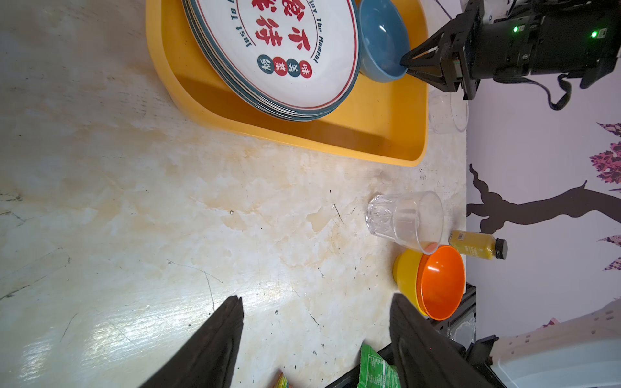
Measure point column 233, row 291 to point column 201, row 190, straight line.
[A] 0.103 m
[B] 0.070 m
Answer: A
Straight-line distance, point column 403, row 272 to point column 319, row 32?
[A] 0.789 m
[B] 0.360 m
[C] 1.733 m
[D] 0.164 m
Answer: B
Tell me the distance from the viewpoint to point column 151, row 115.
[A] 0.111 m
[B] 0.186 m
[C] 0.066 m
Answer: B
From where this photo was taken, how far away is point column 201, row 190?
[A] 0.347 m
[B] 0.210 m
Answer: B
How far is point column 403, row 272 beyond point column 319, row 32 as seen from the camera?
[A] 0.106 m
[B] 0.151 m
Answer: A
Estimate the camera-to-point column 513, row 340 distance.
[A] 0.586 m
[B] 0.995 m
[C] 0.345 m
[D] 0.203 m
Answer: C
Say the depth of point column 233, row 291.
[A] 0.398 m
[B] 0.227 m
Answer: B
